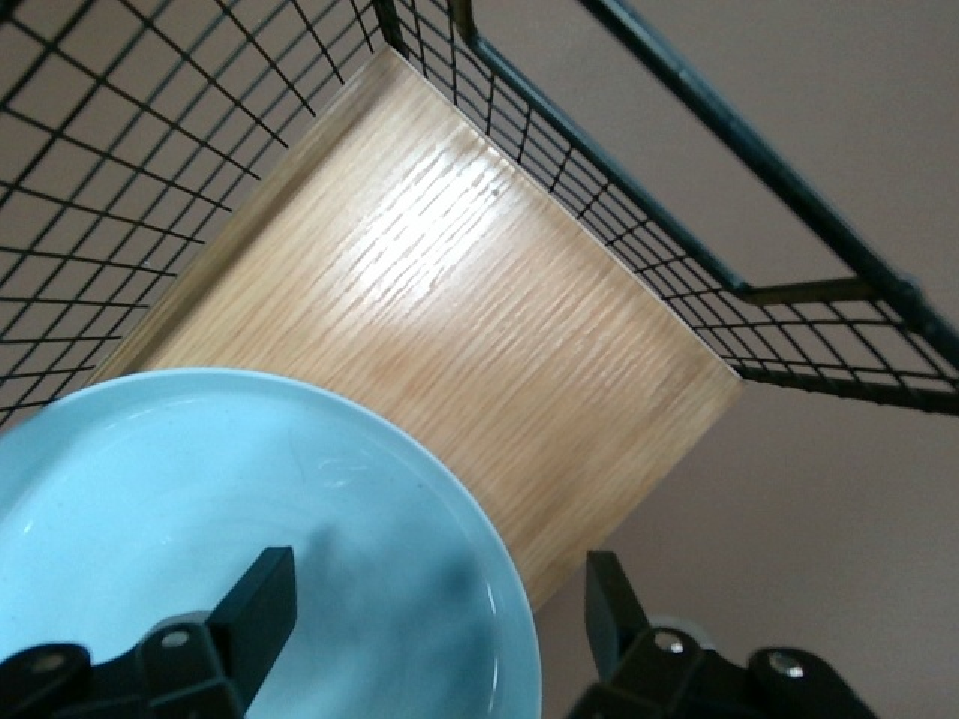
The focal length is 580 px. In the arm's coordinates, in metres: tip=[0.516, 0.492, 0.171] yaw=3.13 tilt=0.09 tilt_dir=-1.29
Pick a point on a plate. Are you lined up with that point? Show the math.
Plate: at (152, 483)
Where the gripper would land: (447, 558)
Offset right in the picture ≈ -0.089 m
Offset up in the picture ≈ 0.024 m
Picture right, in the arm's axes = (cos(yaw), sin(yaw)) = (cos(3.13), sin(3.13)) = (-1.000, 0.012)
Picture up, in the arm's axes = (-sin(yaw), cos(yaw)) = (-0.012, -1.000)
Move = offset right × picture right + offset up × picture up = -0.089 × (-1.000, 0.012) + 0.024 × (-0.012, -1.000) = (0.089, -0.025) m
Goal = tip + move = (0.516, 0.492) + (0.089, -0.025) = (0.605, 0.467) m
Length of the move = √(0.089² + (-0.025)²) = 0.092 m
Lined up (within 0.02 m)? 0.092 ≥ 0.02, so no
